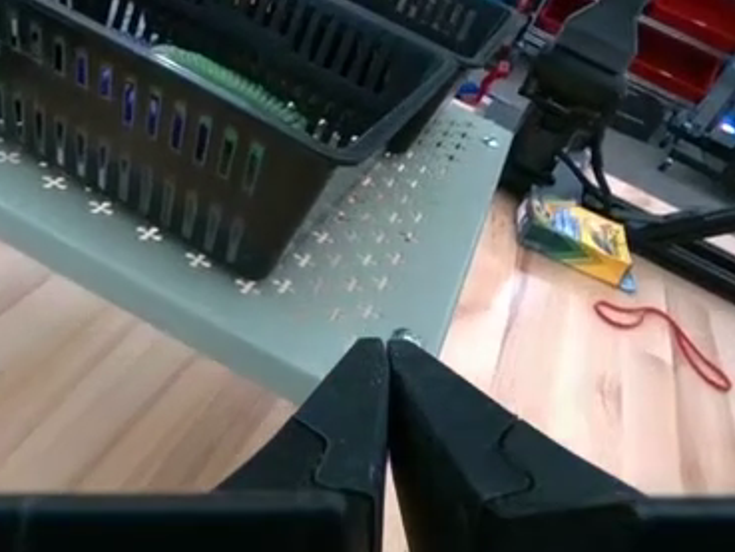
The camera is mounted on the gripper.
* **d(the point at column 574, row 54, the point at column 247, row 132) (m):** 0.526
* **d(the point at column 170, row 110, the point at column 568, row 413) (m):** 0.359
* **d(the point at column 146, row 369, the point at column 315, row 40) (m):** 0.193
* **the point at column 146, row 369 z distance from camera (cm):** 33.3
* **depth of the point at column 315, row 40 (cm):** 23.5
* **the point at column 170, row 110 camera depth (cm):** 14.7
